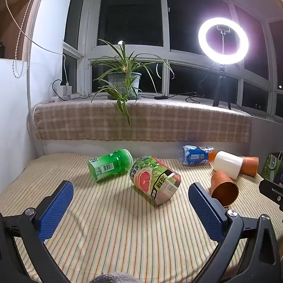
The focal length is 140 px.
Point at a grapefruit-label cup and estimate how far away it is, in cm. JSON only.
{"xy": [155, 180], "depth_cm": 27.3}
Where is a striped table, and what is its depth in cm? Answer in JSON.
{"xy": [106, 226], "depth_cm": 23.4}
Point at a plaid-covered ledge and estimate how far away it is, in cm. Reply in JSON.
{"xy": [142, 120], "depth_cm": 47.0}
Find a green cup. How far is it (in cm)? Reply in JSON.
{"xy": [110, 164], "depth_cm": 36.6}
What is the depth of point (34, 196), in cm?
28.1
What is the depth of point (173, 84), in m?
1.146
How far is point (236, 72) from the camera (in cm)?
102.7
